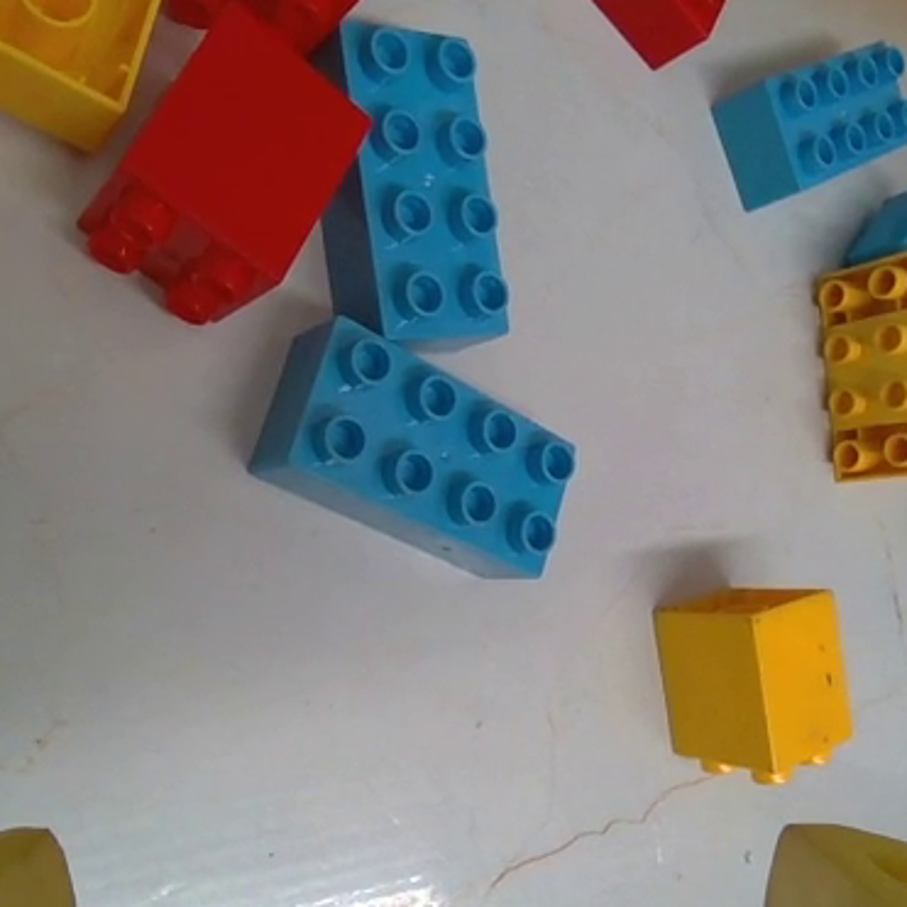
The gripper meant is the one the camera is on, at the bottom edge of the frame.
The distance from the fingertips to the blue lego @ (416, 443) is 0.11 m.
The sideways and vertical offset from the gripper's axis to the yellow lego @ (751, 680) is 0.08 m to the right and 0.06 m down.
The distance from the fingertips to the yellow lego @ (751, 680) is 0.16 m.
